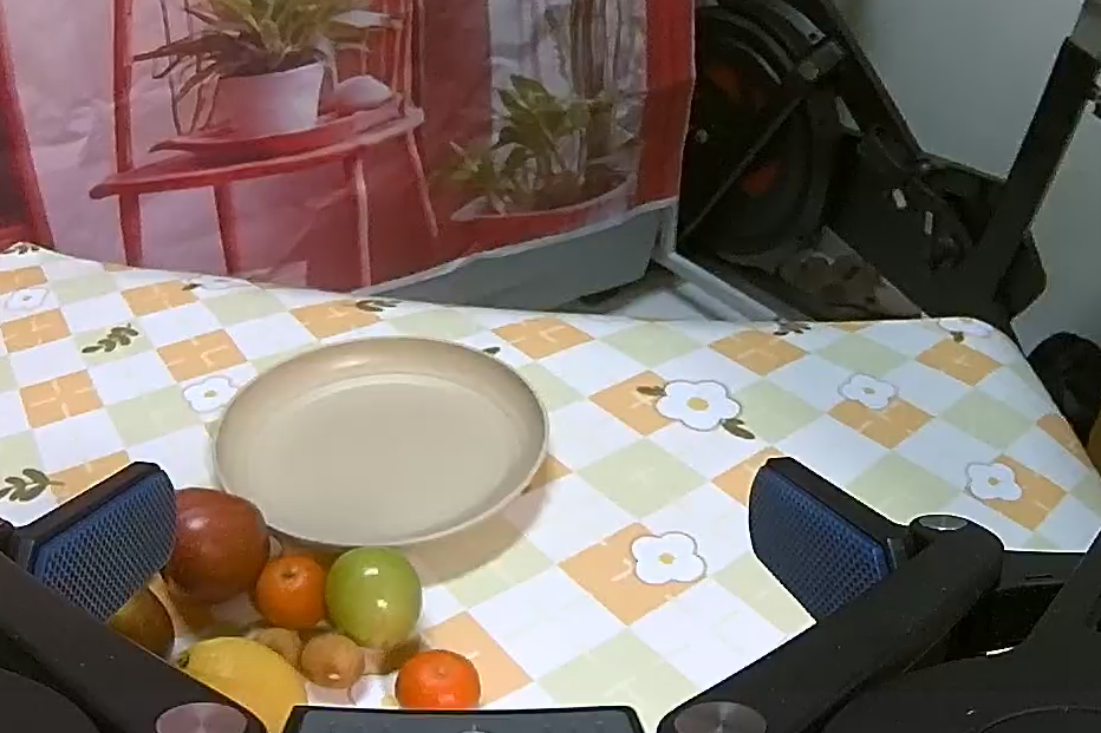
From the camera's view, which side of the orange @ <441, 679> should you push, right or left, to slide it away from the red apple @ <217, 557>?
left
With the camera turned upside down around its lens axis, which side of the orange @ <441, 679> would the red apple be on, right or left?
right
Treating the picture as a map oriented with north at the top, which is further south: the orange @ <441, 679> or the red apple?
the orange
